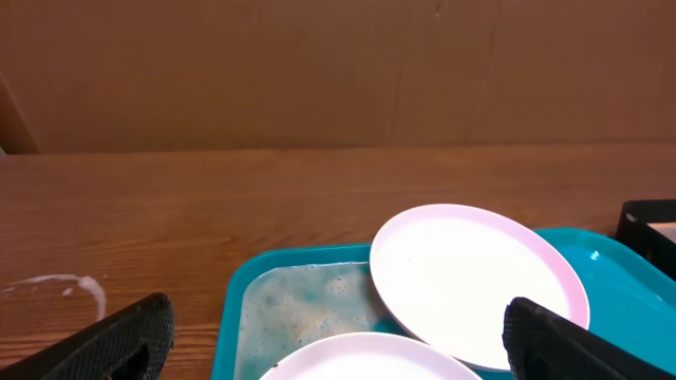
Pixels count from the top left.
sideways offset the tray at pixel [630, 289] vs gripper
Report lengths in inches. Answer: right by 11 inches
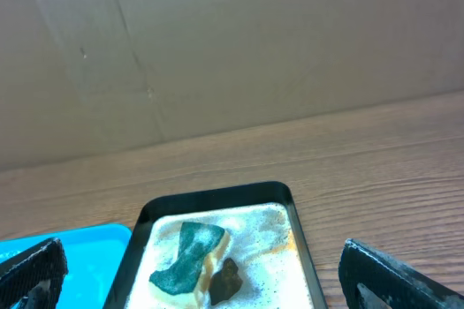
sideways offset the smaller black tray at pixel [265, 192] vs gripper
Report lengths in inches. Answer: right by 3 inches
